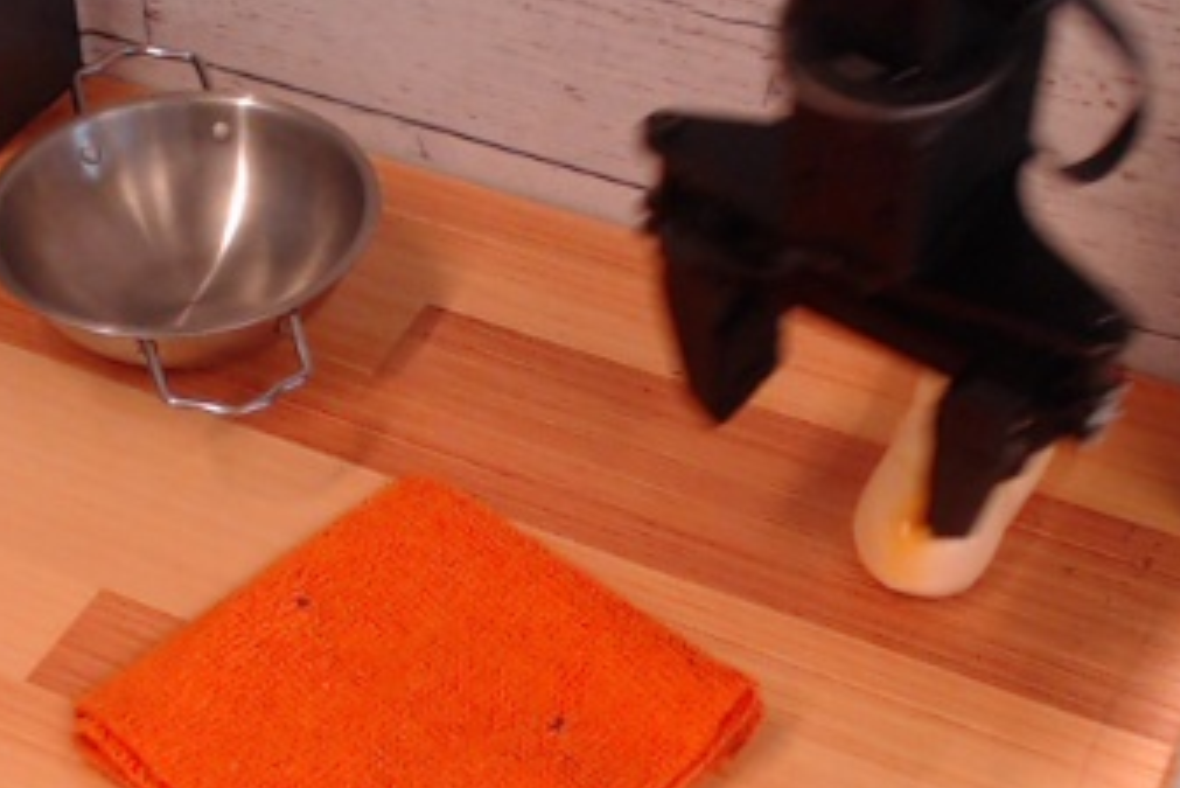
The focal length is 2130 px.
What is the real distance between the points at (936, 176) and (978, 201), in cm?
2.8
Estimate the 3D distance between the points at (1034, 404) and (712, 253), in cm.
7.0
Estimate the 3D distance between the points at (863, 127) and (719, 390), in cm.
10.2
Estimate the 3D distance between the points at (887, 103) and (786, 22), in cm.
2.7
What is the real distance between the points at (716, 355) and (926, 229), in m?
0.068
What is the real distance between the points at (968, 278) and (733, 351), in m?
0.069
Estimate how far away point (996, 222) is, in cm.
40.1
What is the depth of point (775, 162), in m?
0.417
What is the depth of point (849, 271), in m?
0.398
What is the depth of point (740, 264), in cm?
43.2
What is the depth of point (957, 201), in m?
0.394
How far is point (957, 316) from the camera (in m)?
0.412
